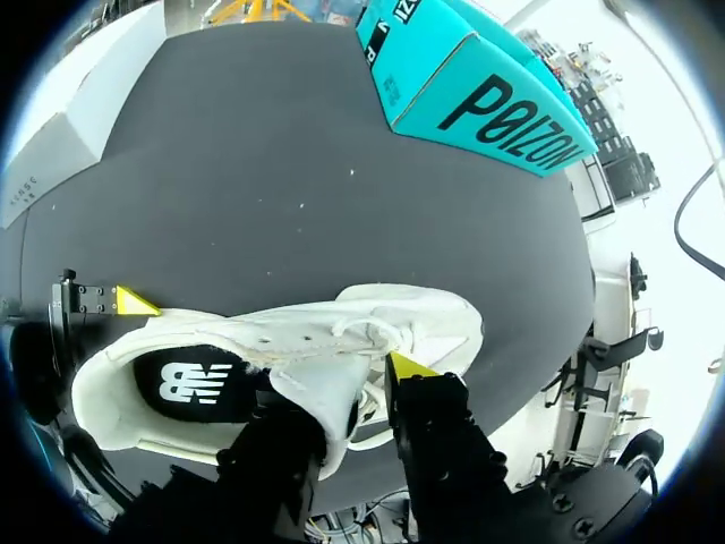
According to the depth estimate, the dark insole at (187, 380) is 112 millimeters from the camera.
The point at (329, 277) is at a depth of 198 millimeters.
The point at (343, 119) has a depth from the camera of 228 millimeters.
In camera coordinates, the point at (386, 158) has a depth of 238 millimeters.
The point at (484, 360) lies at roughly 245 millimeters from the camera.
